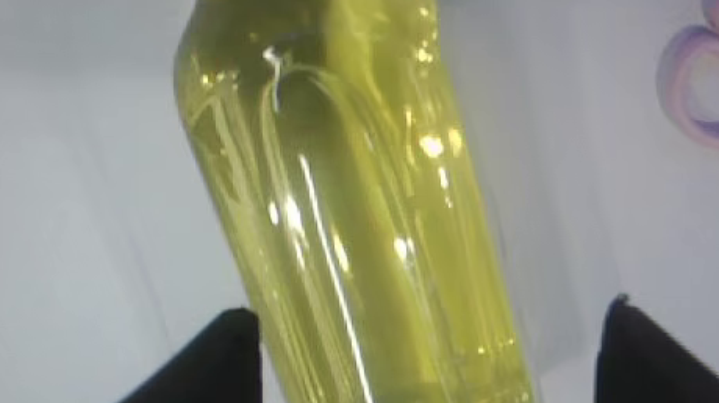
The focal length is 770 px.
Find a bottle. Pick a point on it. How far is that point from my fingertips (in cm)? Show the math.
Where the fingertips would meet: pixel (430, 359), depth: about 12.0 cm
Bottle: pixel (361, 278), depth: about 17.0 cm
Forward = object depth - fingertip depth = 17.0 - 12.0 = 5.0 cm
Right of the fingertips: about -1.4 cm
Down from the fingertips: about -0.5 cm
Distance = sqrt(forward^2 + right^2 + down^2) = sqrt(5.0^2 + (-1.4)^2 + (-0.5)^2) = 5.2 cm
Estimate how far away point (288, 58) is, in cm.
15.6
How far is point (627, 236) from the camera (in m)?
0.228
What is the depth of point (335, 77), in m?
0.159
